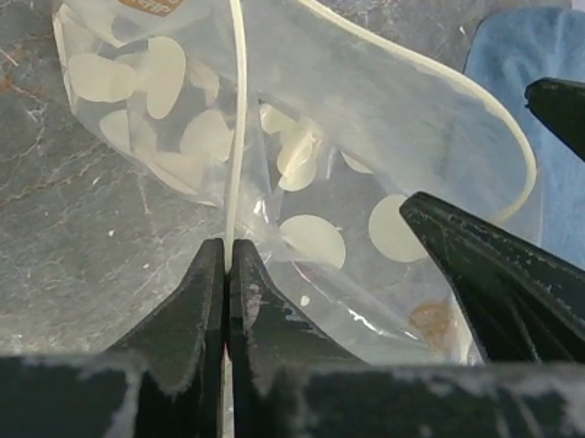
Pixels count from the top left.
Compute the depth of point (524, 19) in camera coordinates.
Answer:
0.502 meters.
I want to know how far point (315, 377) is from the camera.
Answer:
0.034 meters.
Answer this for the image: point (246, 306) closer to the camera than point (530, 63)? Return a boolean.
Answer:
True
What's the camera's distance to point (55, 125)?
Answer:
0.261 meters.
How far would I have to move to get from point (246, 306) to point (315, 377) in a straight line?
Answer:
0.066 meters.
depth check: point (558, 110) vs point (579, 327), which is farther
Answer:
Point (558, 110).
